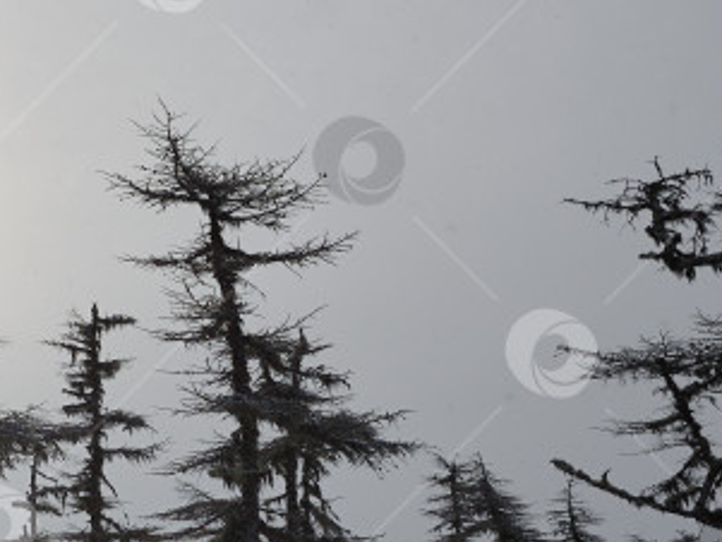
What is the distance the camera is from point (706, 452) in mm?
18777

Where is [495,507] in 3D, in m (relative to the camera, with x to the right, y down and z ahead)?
(3.85, 7.29, 29.19)

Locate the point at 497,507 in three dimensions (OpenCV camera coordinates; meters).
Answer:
(3.92, 7.31, 29.26)

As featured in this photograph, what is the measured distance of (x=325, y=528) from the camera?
1684 centimetres

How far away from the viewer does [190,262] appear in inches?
664

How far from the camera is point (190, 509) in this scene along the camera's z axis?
1591cm

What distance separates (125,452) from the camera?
2465cm

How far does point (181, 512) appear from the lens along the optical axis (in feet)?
52.3

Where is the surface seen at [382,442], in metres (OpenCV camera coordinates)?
(0.28, 2.94, 15.86)

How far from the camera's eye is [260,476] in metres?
15.9

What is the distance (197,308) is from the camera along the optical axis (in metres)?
16.6

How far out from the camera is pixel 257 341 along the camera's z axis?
1675cm
